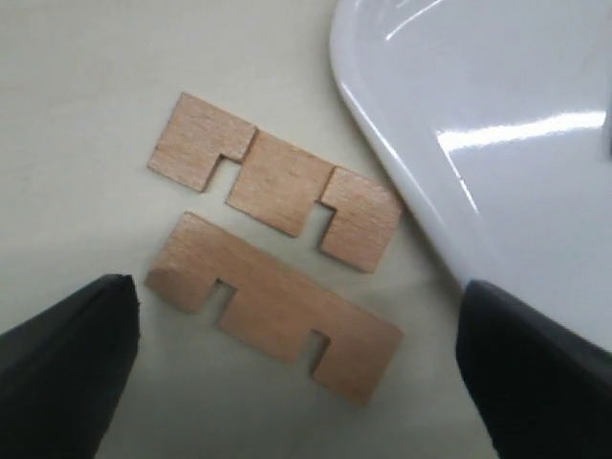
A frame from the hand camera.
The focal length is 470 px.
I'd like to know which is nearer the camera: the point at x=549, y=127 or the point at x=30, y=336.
The point at x=30, y=336 is the nearer one.

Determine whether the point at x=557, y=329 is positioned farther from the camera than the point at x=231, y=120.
no

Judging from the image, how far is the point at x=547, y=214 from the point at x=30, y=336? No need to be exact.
Around 137 mm.

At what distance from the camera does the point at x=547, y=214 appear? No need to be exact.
The depth is 143 mm.

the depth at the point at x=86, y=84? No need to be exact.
It's about 141 mm away.

